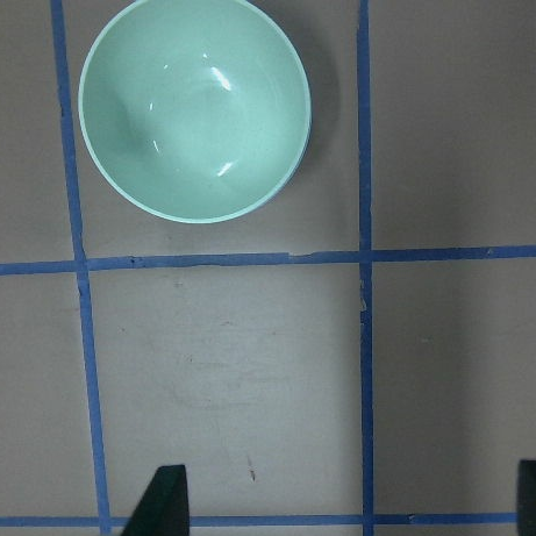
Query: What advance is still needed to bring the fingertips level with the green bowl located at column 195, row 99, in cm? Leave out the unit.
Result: 28.4
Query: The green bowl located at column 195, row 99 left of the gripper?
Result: Yep.
